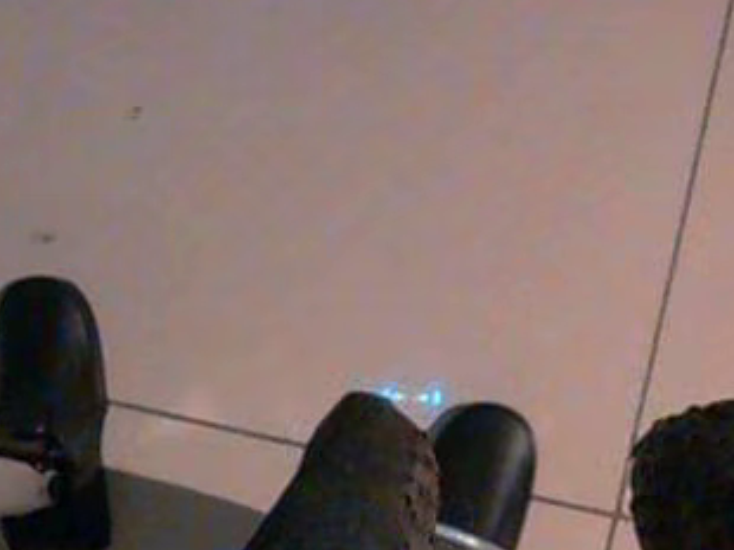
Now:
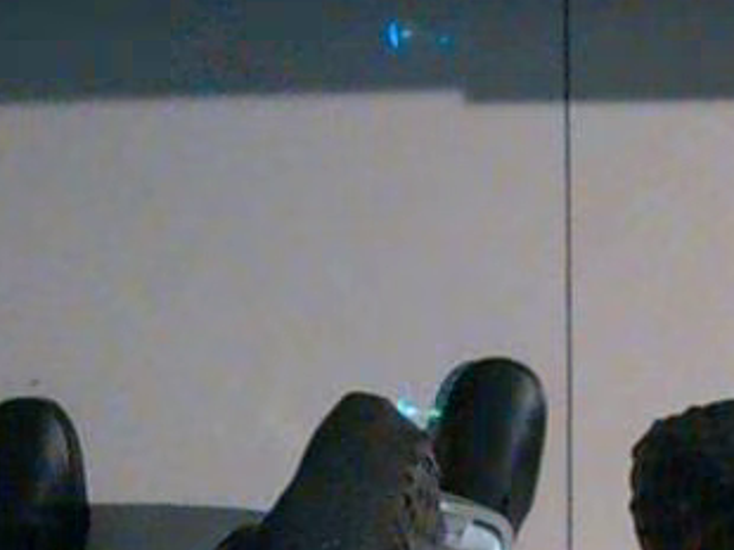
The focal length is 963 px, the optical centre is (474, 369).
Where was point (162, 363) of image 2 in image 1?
[265, 139]
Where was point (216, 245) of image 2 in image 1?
[347, 31]
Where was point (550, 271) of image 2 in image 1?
[680, 130]
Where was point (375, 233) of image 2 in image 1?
[512, 54]
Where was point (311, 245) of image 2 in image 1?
[444, 52]
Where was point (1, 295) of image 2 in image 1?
[113, 34]
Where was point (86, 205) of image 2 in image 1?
out of view
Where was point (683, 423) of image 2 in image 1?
on the gripper
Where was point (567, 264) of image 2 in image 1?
[698, 126]
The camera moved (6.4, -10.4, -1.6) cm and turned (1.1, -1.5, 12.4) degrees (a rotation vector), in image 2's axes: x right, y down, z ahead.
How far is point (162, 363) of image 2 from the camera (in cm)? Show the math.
In image 1: (265, 139)
Lens distortion: small
Without the rotation = (265, 139) rotated by (-1.1, 1.5, -12.4) degrees = (250, 207)
Disparity in y = 207 − 363 = -156 px
Pixels from centre = 207 − 369 = -162 px
Depth = (focal length × move down − pixels from centre × move ahead) / disparity = (963 × (-10.4) − (-162) × (-1.6)) / (-156) = (-10015.2 − 259.2) / (-156) = -10274.4 / (-156) = 65.9 cm
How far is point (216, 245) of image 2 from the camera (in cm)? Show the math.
In image 1: (347, 31)
Lens distortion: small
Without the rotation = (347, 31) rotated by (-1.1, 1.5, -12.4) degrees = (306, 85)
Disparity in y = 85 − 245 = -160 px
Pixels from centre = 85 − 369 = -284 px
Depth = (focal length × move down − pixels from centre × move ahead) / disparity = (963 × (-10.4) − (-284) × (-1.6)) / (-160) = (-10015.2 − 454.4) / (-160) = -10469.6 / (-160) = 65.4 cm
